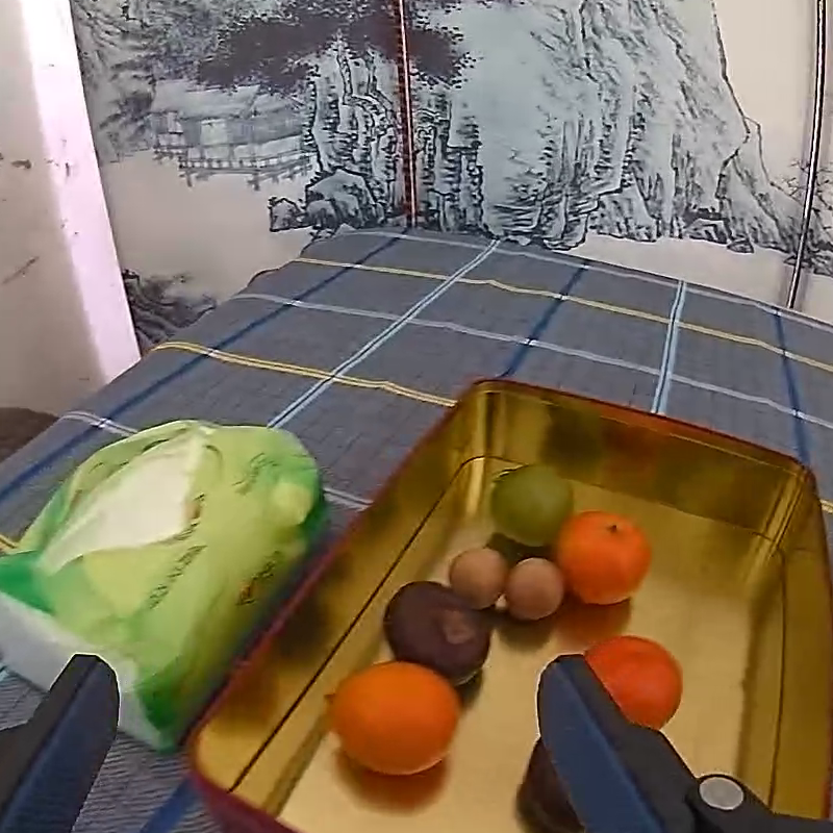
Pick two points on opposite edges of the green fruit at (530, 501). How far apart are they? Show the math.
Real size ≈ 3.6 cm
Opposite edges: (511, 540), (548, 466)
Size in the image = √((548 − 511)² + (540 − 466)²) = 83 px
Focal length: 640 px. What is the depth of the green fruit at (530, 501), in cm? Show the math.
Depth = focal length × real size ÷ size in the image = 640 × 3.6 ÷ 83 = 27.8 cm
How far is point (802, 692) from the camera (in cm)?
17.5
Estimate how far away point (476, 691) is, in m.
0.223
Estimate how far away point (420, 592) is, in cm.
22.2
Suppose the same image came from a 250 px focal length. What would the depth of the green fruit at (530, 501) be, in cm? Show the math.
Depth = focal length × real size ÷ size in the image = 250 × 3.6 ÷ 83 = 10.8 cm
